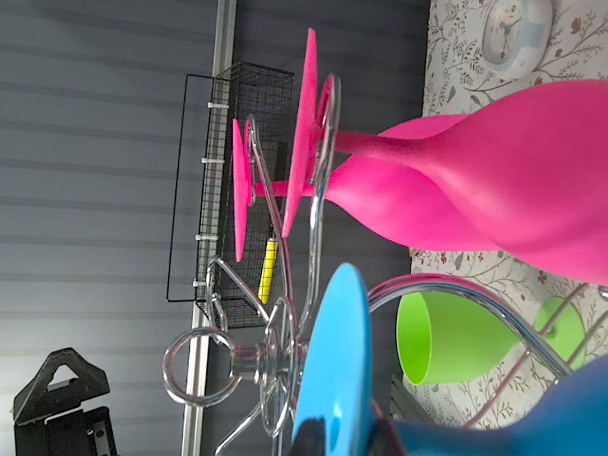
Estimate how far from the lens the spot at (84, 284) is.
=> I'd say 82.8cm.
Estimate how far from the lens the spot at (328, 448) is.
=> I'd say 10.2cm.
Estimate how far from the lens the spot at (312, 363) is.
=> I'd say 14.6cm.
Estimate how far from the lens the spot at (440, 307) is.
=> I'd say 42.9cm.
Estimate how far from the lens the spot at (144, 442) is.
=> I'd say 87.4cm.
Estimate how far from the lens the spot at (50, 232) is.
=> I'd say 81.0cm.
